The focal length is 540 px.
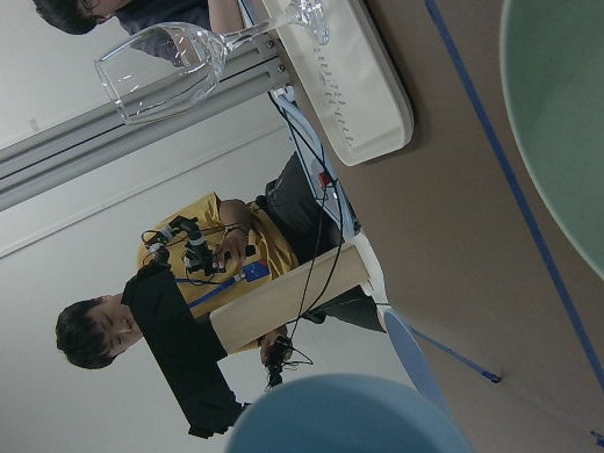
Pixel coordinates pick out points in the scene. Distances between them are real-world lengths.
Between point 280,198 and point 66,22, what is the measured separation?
0.73 m

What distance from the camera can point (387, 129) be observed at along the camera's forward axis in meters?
0.46

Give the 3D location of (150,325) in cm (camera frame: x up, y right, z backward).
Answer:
(-22.8, -34.8, -124.9)

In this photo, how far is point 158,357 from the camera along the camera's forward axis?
1.25 metres

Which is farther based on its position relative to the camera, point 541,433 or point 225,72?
point 225,72

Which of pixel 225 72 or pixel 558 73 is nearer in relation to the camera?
pixel 558 73

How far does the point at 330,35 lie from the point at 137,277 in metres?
0.92

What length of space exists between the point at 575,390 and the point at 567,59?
10.90 inches

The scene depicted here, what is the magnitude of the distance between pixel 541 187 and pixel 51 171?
0.59 metres

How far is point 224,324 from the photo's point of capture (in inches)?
50.68

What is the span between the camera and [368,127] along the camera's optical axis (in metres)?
0.50

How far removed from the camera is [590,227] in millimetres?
188

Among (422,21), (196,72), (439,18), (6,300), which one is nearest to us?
(439,18)

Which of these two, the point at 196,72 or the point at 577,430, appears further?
the point at 196,72

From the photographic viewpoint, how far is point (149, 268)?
1.27m

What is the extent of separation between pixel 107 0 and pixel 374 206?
1.12 metres

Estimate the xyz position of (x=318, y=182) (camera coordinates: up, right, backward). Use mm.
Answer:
(97, 38, -1201)

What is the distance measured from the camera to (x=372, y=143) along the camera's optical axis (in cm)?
50.4

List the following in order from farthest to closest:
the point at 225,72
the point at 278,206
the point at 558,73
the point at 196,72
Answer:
the point at 278,206 → the point at 225,72 → the point at 196,72 → the point at 558,73

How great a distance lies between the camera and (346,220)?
1.14 meters

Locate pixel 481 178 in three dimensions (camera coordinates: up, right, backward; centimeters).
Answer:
(3.2, 11.8, -35.3)

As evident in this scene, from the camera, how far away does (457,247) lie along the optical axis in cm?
44.7

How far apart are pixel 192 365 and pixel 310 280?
0.34 m
